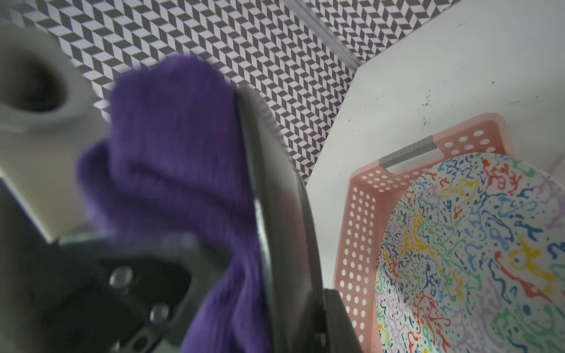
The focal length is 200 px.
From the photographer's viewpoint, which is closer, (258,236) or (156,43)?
(258,236)

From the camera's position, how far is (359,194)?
32.6cm

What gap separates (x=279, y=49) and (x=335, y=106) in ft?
0.845

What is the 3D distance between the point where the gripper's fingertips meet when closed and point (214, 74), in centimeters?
9.3

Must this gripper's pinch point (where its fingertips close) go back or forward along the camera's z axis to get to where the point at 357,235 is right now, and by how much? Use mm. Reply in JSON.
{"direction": "forward", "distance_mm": 219}

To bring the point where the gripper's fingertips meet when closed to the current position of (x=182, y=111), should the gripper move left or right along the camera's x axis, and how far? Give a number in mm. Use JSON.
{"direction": "left", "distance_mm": 32}

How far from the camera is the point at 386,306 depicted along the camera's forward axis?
0.271 meters

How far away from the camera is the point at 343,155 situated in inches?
21.03

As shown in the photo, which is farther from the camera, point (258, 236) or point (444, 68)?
point (444, 68)

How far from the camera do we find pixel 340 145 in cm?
57.3

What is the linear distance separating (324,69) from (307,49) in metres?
0.082

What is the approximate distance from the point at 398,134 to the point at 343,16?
420mm

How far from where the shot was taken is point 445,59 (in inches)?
15.02

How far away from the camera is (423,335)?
0.203m

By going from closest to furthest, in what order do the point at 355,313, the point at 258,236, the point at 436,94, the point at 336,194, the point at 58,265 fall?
the point at 258,236 < the point at 58,265 < the point at 355,313 < the point at 436,94 < the point at 336,194

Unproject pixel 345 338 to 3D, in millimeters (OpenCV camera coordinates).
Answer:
(16, 46, 62)

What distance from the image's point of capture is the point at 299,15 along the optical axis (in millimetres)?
626

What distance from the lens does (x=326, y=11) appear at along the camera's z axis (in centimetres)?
60.0

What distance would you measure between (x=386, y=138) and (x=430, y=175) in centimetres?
19.1

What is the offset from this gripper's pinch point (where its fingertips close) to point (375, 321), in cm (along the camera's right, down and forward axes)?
(12.1, 14.1, 19.8)

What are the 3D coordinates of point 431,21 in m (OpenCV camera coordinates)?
(0.327, -0.356, 0.465)

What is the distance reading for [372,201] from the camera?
335 mm

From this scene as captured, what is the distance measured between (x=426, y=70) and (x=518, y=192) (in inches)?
13.85

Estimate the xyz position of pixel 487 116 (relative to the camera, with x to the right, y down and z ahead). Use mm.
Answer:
(196, -63, 198)

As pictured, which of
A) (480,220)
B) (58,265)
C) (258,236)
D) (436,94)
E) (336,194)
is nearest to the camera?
(258,236)

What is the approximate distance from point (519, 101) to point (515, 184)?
17.3cm

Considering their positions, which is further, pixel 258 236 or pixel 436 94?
pixel 436 94
